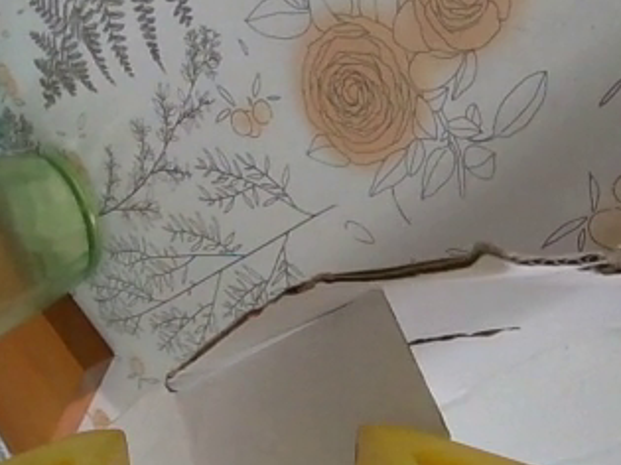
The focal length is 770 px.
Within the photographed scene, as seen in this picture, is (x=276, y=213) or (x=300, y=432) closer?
(x=300, y=432)

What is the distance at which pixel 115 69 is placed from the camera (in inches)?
11.28

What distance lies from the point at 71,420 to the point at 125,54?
0.195m

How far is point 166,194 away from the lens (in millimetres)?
291

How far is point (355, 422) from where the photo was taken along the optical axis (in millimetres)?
105

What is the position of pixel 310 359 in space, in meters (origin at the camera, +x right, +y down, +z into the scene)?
(0.000, 0.017, 0.109)

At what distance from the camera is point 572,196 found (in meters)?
0.194

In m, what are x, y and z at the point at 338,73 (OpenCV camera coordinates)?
(0.008, -0.046, 0.224)

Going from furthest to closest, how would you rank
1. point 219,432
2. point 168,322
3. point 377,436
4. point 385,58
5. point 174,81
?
point 168,322, point 174,81, point 385,58, point 219,432, point 377,436

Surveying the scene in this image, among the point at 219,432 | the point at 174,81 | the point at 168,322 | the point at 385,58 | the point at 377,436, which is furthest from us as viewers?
the point at 168,322

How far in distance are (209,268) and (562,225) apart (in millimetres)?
136

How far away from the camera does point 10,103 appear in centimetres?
34.2

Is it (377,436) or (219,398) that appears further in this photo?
(219,398)

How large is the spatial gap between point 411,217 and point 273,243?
0.057 m

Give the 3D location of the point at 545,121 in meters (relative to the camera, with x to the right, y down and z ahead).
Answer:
(0.057, -0.027, 0.191)

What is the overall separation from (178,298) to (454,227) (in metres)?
0.132

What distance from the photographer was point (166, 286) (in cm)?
31.0

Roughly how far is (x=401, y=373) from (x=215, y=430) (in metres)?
0.029

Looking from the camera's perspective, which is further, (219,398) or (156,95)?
(156,95)

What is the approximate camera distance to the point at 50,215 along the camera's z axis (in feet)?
0.990

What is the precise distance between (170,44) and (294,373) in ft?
0.598

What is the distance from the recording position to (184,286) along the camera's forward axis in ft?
0.992

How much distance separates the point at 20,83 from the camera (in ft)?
1.089
